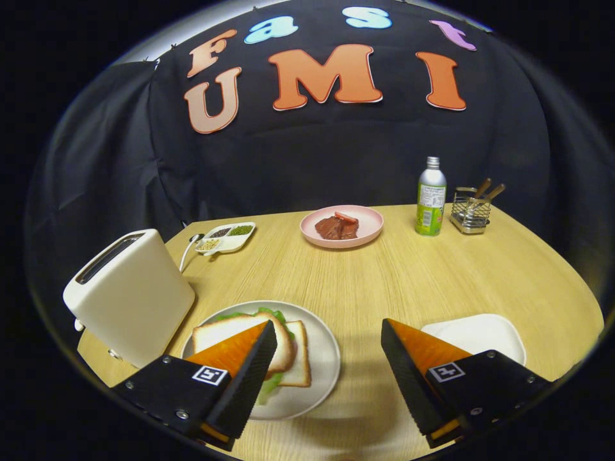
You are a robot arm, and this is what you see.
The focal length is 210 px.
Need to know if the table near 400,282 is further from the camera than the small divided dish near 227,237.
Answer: no
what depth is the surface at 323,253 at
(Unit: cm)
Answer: Roughly 45.7 centimetres from the viewpoint.
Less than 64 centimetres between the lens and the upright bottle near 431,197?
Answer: yes
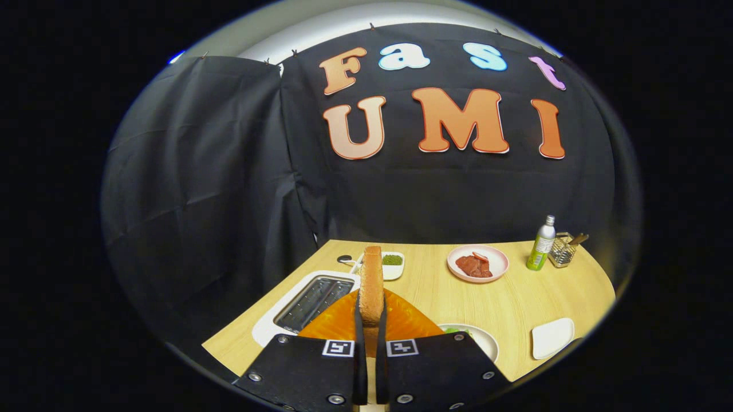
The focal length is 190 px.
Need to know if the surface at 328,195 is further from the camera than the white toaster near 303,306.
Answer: yes
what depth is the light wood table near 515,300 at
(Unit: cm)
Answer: Roughly 33.0 centimetres from the viewpoint.
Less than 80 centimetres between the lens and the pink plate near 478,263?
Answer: yes
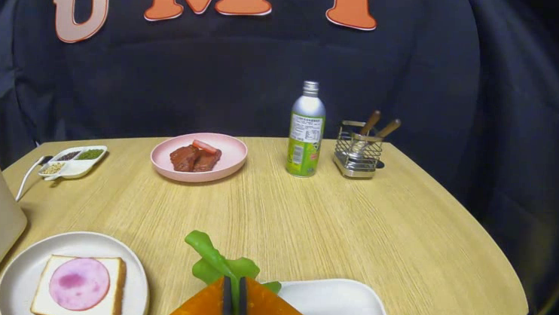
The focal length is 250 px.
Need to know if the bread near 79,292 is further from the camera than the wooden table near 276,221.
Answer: no
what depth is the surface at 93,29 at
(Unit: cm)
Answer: Roughly 54.8 centimetres from the viewpoint.
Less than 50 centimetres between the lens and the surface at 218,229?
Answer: yes
